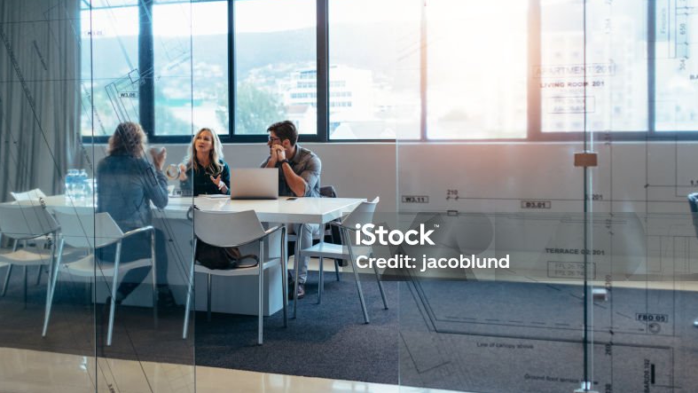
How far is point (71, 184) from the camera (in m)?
3.396
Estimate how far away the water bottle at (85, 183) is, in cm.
338.5
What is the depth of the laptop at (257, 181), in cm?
540.6
